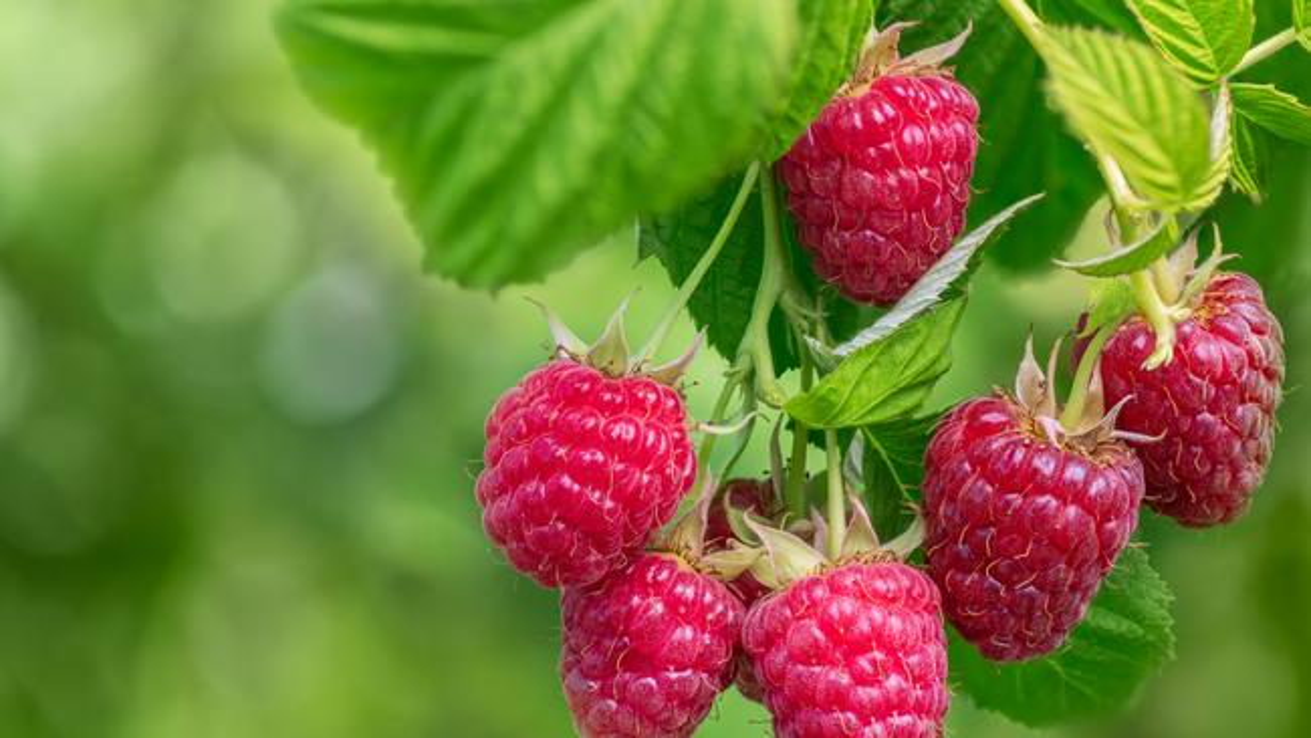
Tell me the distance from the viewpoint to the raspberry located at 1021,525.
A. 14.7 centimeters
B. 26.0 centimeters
B
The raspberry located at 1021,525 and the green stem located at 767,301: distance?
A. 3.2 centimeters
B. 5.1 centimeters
A
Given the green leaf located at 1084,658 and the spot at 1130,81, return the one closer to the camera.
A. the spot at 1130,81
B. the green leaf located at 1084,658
A
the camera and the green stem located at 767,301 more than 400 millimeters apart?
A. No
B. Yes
A
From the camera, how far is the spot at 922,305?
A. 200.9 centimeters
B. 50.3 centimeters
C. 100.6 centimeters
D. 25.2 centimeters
D
